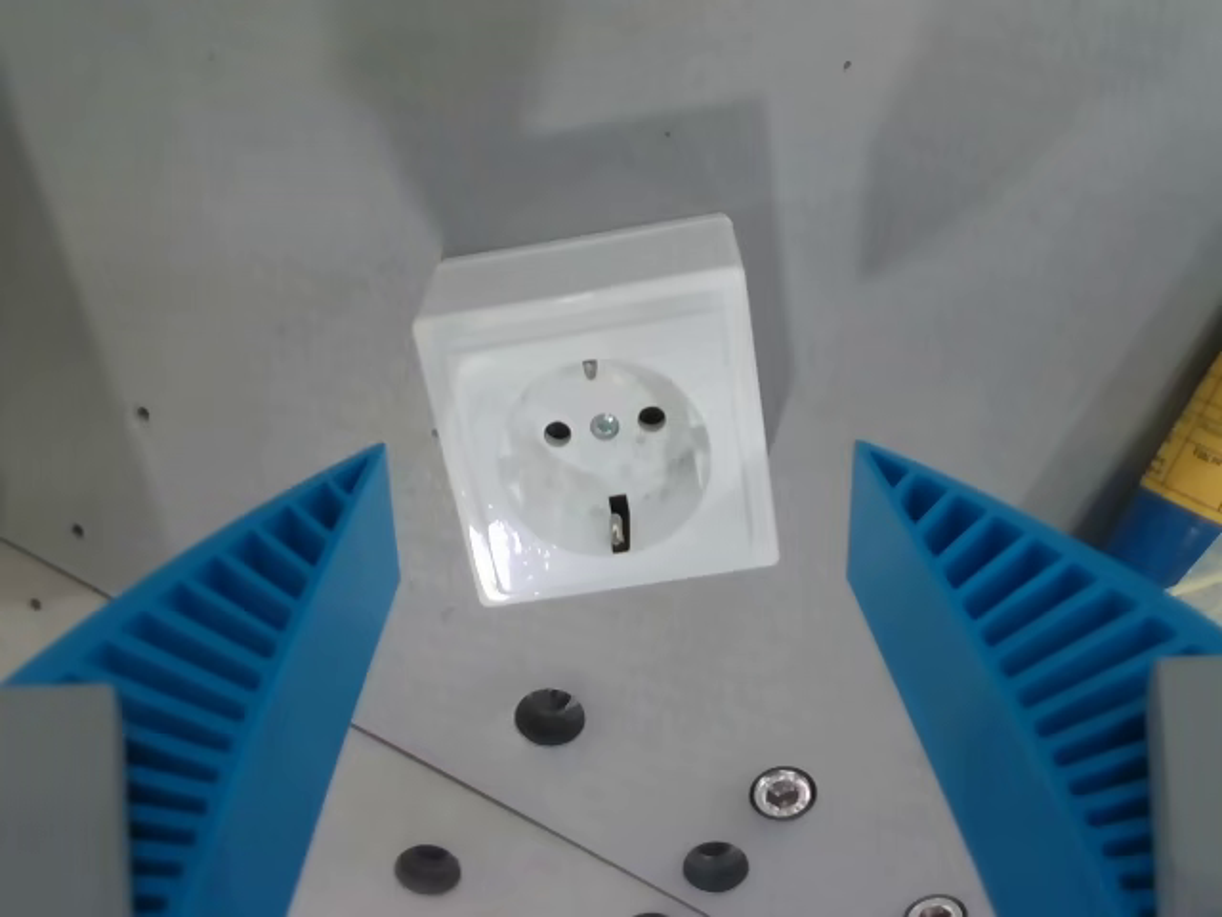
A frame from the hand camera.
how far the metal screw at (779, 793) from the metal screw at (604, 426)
around 5.1 inches
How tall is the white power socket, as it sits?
around 1.9 inches
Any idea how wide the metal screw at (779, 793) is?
around 0.7 inches
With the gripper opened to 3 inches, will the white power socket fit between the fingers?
yes
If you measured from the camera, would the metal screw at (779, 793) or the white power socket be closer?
the white power socket
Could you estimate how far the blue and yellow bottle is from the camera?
around 9.9 inches
